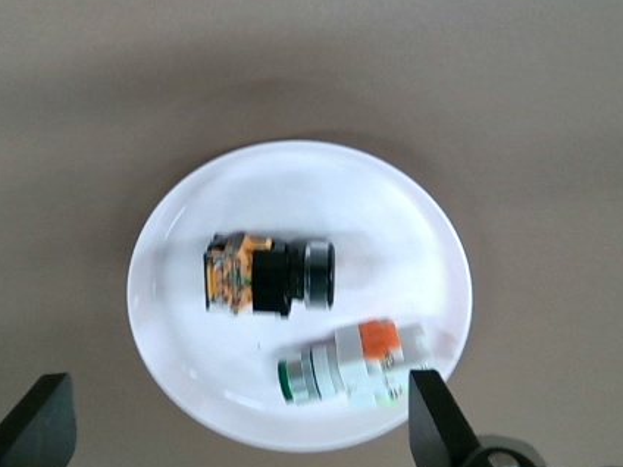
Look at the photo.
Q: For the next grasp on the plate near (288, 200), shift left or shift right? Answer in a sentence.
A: The lateral correction needed for the plate near (288, 200) is to the right.
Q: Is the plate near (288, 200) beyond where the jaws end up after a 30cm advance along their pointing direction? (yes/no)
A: no
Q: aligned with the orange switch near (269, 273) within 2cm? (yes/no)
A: yes
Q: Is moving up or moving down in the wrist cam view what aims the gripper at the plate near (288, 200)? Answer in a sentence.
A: To line up on the plate near (288, 200), the camera view shows the gripper should go up.
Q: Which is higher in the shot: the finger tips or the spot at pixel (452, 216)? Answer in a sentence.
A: The spot at pixel (452, 216) is higher in the shot.
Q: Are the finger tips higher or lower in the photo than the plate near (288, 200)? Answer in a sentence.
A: In the photo, the finger tips appear lower than the plate near (288, 200).
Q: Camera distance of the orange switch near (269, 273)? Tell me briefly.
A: The orange switch near (269, 273) sits 28.8cm from the camera.
